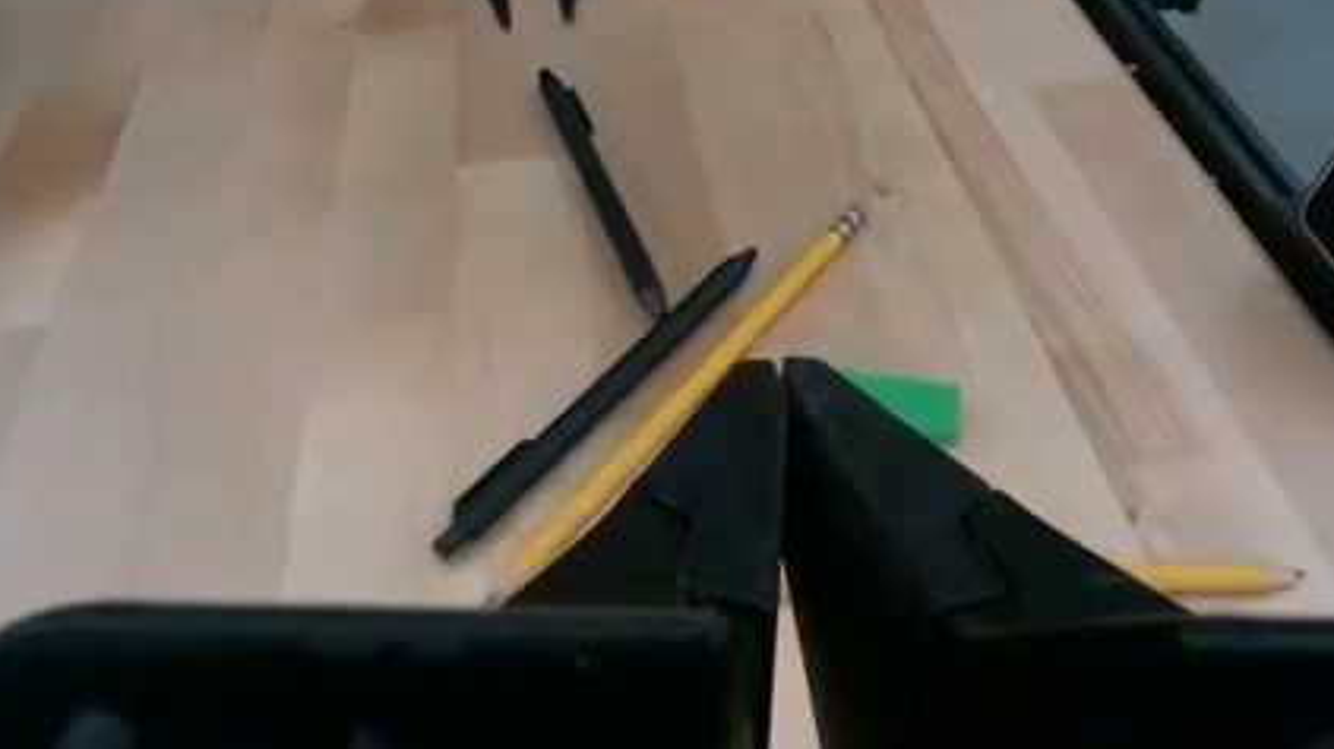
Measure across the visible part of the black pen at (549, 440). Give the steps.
Physical size ~ 14.0 cm
Edges: (437, 550), (745, 251)
Size in the image = sqrt((745 - 437)**2 + (550 - 251)**2) = 429 px
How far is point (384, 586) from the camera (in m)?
0.280
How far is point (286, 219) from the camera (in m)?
0.387
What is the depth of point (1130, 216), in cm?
37.4
